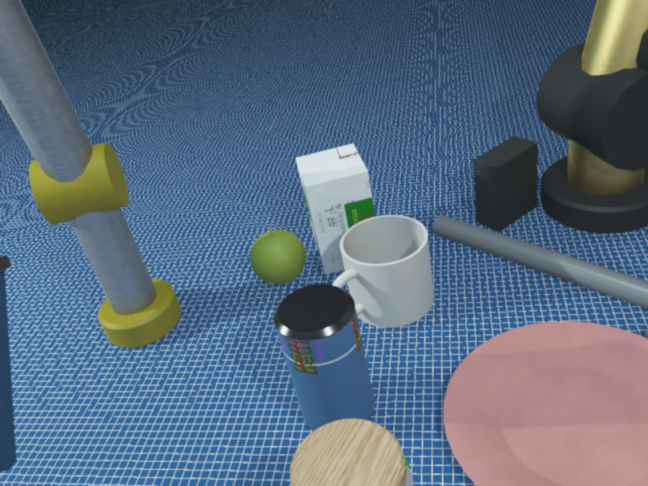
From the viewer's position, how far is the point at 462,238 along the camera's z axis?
713 millimetres

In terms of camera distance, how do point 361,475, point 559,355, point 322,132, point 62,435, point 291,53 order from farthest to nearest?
1. point 291,53
2. point 322,132
3. point 62,435
4. point 559,355
5. point 361,475

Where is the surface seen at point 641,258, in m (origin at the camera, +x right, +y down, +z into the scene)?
(0.332, 0.017, 0.652)

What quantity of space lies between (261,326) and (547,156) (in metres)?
0.468

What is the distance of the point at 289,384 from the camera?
0.597 m

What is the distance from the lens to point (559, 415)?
0.508 metres

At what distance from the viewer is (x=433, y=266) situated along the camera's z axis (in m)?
0.705

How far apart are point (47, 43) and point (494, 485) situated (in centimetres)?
208.3

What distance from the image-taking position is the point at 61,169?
572mm

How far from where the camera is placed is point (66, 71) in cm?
171.0

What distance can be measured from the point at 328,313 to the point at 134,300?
0.914 ft

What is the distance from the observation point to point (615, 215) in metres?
0.676

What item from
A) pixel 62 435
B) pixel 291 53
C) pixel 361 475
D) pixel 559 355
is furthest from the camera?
pixel 291 53

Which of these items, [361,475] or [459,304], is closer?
[361,475]

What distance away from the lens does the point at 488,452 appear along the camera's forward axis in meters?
0.485

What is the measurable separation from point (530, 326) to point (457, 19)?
1.062 m

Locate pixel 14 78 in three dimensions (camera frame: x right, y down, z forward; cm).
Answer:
(-25.2, -13.4, 50.8)

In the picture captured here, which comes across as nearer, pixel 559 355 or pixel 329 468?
pixel 329 468

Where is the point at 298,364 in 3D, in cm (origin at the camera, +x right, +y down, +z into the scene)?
(-2.0, 9.6, 49.1)

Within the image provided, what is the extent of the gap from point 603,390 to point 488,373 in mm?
94

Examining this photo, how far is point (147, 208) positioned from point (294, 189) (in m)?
0.231

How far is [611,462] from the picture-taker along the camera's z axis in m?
0.466

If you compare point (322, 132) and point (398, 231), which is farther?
point (322, 132)
